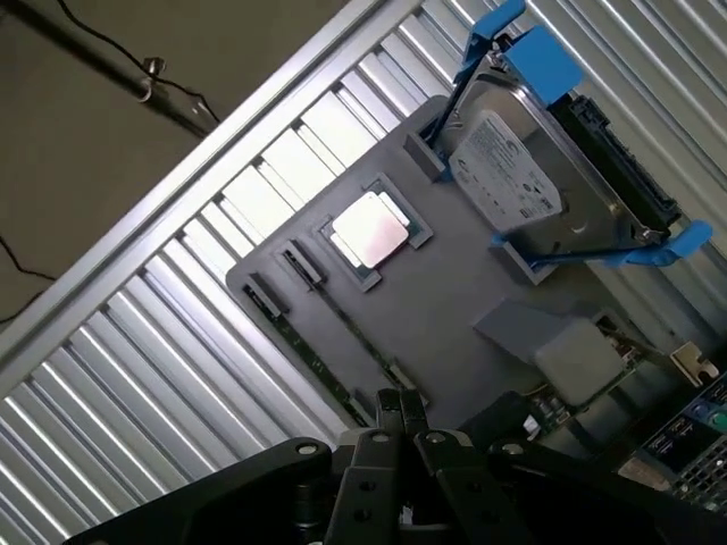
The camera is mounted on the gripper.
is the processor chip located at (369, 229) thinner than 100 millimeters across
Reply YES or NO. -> YES.
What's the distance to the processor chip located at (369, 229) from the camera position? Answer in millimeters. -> 305
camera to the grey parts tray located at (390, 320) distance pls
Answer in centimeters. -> 32.0
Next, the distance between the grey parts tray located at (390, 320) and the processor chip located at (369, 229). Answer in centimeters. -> 6.7
